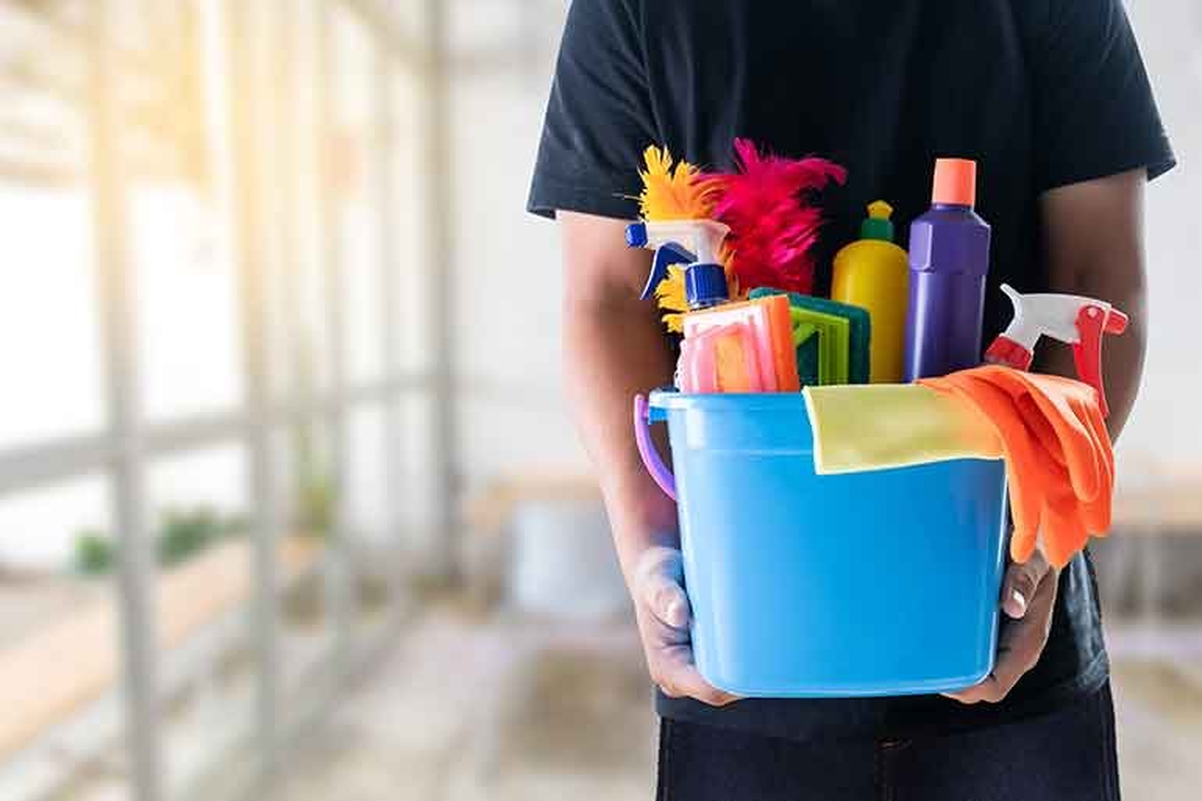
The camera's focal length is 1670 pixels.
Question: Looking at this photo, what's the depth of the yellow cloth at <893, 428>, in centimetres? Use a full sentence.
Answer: In this image, the depth of the yellow cloth at <893, 428> is roughly 117.7 centimetres.

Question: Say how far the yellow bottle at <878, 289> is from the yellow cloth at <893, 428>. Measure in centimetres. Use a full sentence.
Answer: Measured in 3D, the distance from the yellow bottle at <878, 289> to the yellow cloth at <893, 428> is 16.0 centimetres.

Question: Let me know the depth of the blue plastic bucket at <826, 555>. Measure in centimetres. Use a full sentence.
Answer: In camera coordinates, the blue plastic bucket at <826, 555> has a depth of 125.9 centimetres.

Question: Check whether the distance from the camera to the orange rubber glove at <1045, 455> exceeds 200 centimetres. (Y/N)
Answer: N

